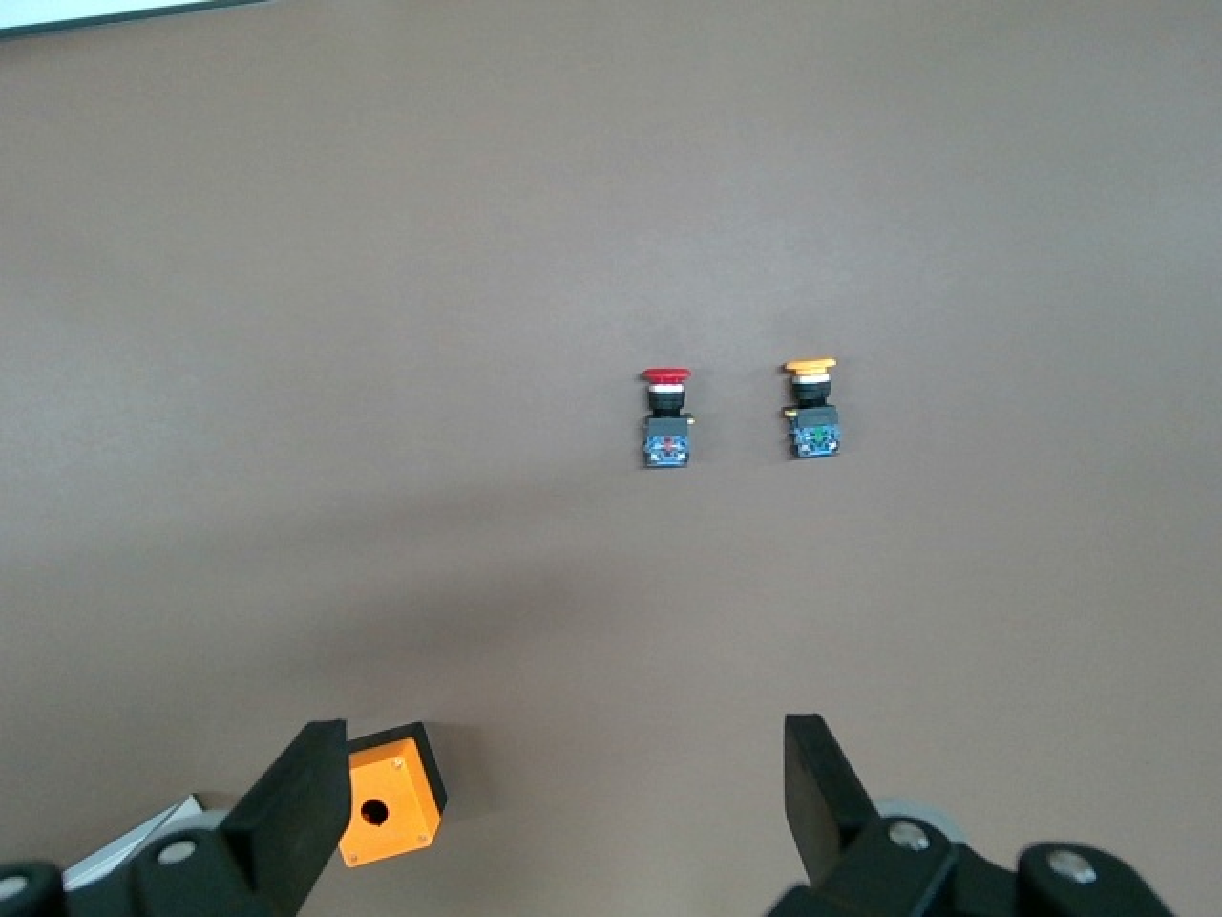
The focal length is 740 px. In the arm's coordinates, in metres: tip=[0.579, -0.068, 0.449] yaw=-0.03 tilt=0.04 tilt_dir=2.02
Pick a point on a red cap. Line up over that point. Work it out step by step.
Red cap: pixel (663, 373)
Going straight down, the gripper lands at: (607, 489)
Error right in the picture ≈ 0.045 m
Error up in the picture ≈ 0.093 m
Picture right, in the arm's axes = (cos(yaw), sin(yaw)) = (cos(-0.03), sin(-0.03)) = (1.000, -0.030)
Picture up, in the arm's axes = (-sin(yaw), cos(yaw)) = (0.030, 1.000)
Move = error right × picture right + error up × picture up = 0.045 × (1.000, -0.030) + 0.093 × (0.030, 1.000) = (0.048, 0.092) m
Target = tip + move = (0.579, -0.068) + (0.048, 0.092) = (0.627, 0.024) m
Distance to move = √(0.048² + 0.092²) = 0.104 m
Lined up already (within 0.02 m)? 0.104 ≥ 0.02, so no
